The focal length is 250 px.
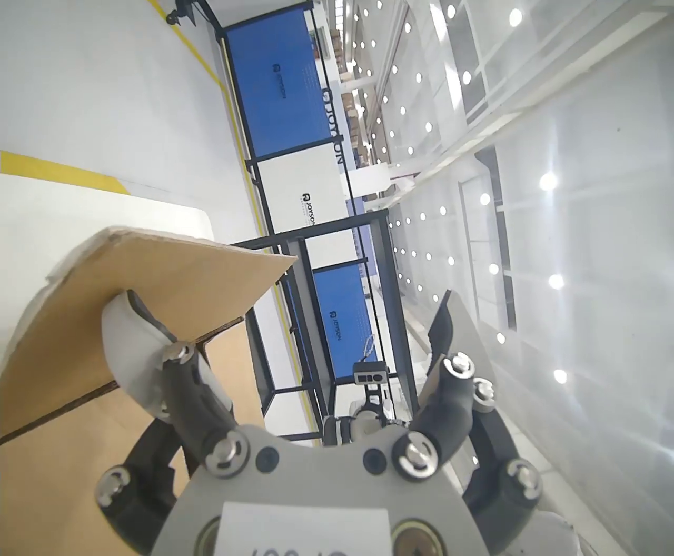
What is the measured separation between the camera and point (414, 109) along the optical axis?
475.9cm

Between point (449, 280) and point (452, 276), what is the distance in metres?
0.163

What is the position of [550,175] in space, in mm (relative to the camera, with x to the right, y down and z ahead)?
(3387, -1588, 3520)

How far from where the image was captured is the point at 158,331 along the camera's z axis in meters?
0.086

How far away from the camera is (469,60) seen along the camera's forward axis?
3.629 m

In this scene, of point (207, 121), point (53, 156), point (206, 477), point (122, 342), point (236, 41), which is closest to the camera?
point (206, 477)

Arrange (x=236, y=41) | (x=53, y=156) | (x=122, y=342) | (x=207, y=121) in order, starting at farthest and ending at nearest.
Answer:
(x=236, y=41) > (x=207, y=121) > (x=53, y=156) > (x=122, y=342)

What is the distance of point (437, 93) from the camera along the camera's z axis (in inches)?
160.04

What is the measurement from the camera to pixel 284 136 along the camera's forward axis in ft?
9.195

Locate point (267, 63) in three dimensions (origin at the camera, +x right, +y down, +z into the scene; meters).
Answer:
(-0.598, -2.408, 2.659)

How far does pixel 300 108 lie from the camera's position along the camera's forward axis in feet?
8.977

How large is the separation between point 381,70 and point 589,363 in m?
6.005

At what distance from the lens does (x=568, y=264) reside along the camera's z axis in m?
3.555

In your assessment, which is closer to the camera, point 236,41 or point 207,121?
point 207,121

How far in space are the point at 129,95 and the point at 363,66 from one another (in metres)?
4.928

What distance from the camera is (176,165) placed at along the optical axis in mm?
1612

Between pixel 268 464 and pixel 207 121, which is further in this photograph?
pixel 207 121

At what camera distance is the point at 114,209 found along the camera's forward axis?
366 millimetres

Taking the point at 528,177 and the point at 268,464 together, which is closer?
the point at 268,464

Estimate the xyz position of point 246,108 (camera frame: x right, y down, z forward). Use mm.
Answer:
(-854, -1962, 2760)

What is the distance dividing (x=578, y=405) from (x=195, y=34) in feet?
22.617

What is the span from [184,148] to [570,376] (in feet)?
19.259

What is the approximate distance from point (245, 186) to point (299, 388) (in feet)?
7.380
